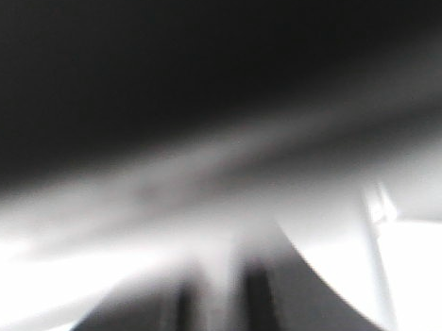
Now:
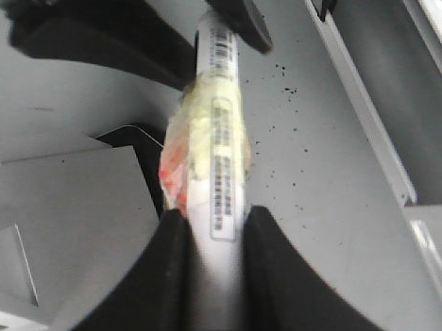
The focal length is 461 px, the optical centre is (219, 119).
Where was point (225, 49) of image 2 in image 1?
moved
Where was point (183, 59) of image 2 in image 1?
moved
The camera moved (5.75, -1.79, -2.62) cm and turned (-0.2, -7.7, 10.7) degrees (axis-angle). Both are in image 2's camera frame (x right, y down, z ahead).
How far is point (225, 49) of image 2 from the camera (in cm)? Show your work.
Same point in image 1: it moved, so can't triangulate
Depth by eye ≈ 14.6 cm
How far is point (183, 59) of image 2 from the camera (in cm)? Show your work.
Same point in image 1: it moved, so can't triangulate
Depth by eye ≈ 16.5 cm
